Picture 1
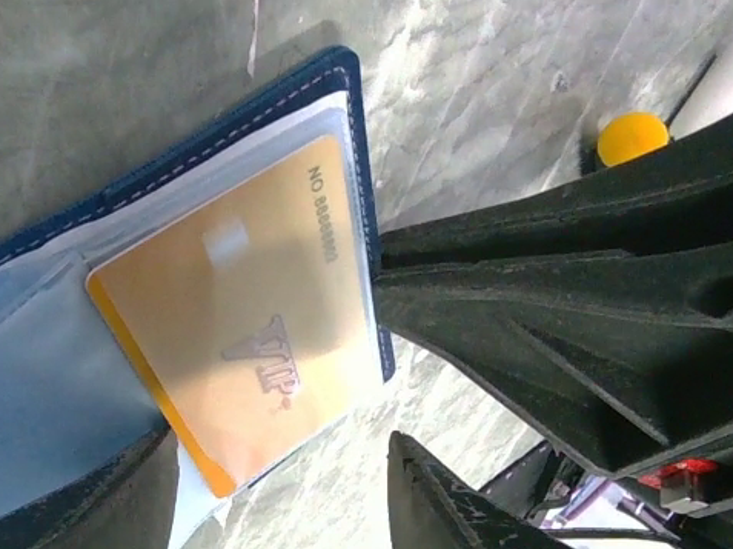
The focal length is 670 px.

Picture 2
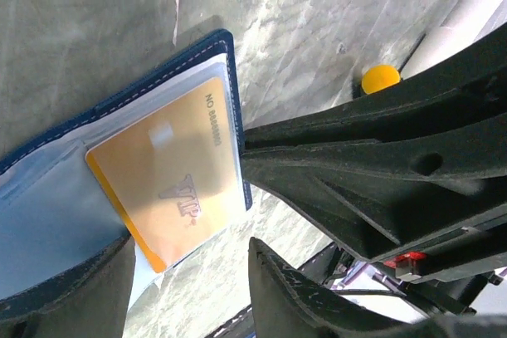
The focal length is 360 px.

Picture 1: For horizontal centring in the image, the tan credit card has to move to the right.
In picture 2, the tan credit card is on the left.
